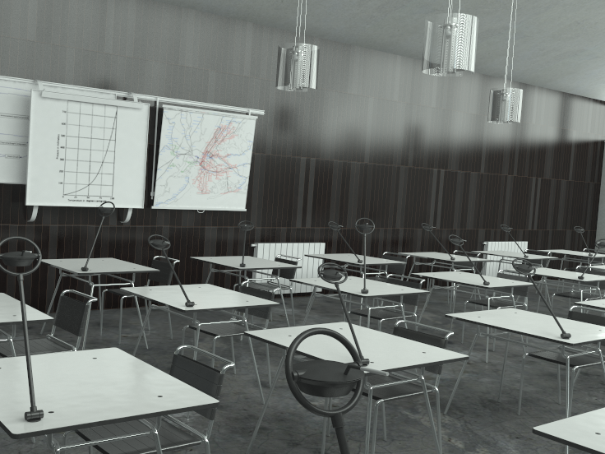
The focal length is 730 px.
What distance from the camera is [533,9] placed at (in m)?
9.01

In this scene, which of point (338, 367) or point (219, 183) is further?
point (219, 183)

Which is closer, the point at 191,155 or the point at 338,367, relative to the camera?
the point at 338,367

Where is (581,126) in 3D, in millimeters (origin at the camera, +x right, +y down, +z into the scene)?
(4926, -1779, 12857)

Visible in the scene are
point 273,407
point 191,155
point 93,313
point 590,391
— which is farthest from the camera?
point 191,155

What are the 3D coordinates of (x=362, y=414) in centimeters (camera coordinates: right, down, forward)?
(38, 118, 461)

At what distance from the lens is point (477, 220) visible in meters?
11.3

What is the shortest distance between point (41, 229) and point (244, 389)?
3.18m

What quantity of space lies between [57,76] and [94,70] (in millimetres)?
389

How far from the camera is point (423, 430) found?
4.38 meters

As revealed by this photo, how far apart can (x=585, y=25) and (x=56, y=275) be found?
7397 millimetres

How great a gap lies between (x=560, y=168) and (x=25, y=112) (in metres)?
9.06

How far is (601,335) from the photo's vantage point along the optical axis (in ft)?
13.8

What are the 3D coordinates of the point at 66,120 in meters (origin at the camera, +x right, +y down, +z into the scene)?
(-2.25, -1.02, 6.93)

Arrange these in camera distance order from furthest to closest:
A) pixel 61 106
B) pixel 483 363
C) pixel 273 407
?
1. pixel 61 106
2. pixel 483 363
3. pixel 273 407

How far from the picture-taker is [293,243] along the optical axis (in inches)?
353

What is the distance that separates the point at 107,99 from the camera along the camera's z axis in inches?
281

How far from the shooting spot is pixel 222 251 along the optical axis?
8429 mm

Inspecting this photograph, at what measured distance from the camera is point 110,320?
7.07 metres

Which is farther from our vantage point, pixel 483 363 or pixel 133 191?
pixel 133 191

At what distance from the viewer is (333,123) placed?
9.30 meters

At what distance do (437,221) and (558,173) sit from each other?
10.3 feet

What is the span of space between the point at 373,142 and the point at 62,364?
7.31 meters
